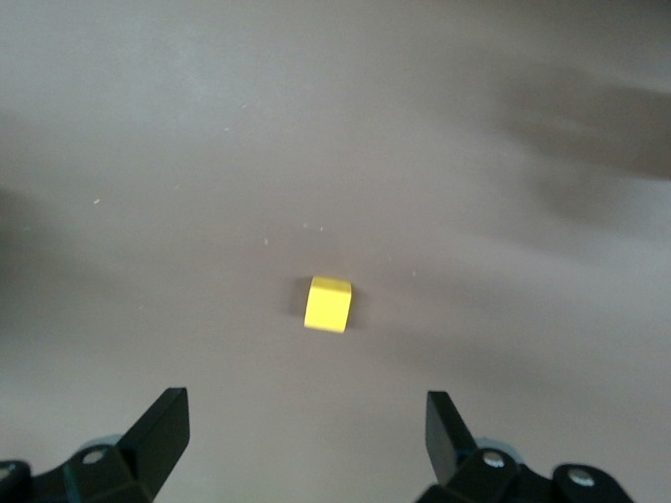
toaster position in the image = Toaster not visible.
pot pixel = Can't see any pot.
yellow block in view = True.
